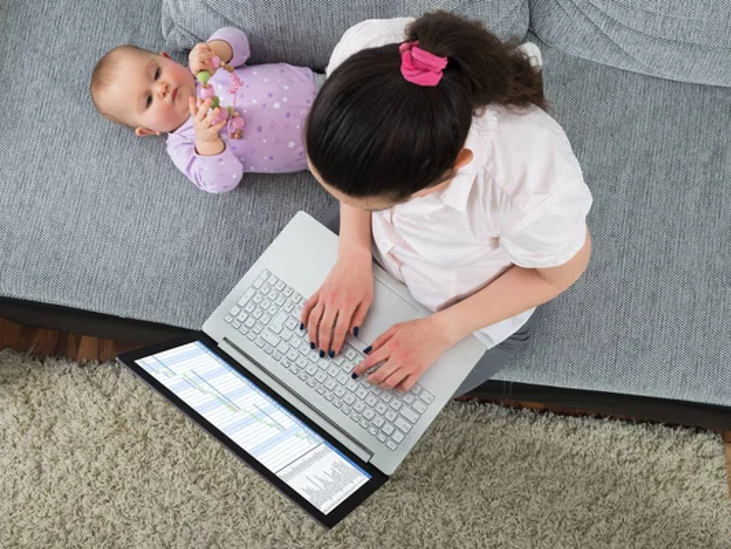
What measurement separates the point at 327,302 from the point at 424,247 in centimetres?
20

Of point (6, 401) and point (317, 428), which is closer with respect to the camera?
point (317, 428)

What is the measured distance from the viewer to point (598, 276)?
134 centimetres

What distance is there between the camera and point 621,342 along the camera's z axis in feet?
4.33

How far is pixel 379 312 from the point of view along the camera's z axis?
1246 mm

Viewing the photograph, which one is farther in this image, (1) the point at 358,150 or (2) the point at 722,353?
(2) the point at 722,353

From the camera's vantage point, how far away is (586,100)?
141 centimetres

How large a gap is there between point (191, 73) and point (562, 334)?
2.84 ft

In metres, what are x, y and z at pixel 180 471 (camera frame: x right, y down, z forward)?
(-0.43, 0.46, 1.67)

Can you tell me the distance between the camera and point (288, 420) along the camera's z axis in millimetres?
1130

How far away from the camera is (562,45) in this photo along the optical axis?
1424 millimetres

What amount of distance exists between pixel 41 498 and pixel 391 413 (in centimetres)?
95

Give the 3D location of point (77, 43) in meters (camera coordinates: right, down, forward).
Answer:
(-0.57, -0.46, 1.43)

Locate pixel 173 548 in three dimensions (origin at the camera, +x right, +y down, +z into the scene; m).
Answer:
(-0.43, 0.62, 1.63)

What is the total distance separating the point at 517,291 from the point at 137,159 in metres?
0.78

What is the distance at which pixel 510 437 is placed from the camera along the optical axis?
1677mm

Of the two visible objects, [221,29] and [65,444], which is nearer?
[221,29]

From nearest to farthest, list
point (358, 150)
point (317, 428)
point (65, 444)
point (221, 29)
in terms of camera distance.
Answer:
point (358, 150), point (317, 428), point (221, 29), point (65, 444)

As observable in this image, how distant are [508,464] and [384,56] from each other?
3.83ft

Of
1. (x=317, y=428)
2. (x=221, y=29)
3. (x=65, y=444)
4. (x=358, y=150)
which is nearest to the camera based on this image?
(x=358, y=150)

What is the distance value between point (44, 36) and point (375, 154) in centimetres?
100

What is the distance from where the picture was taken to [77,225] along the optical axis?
1.36 metres

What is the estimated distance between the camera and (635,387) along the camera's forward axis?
4.36 feet
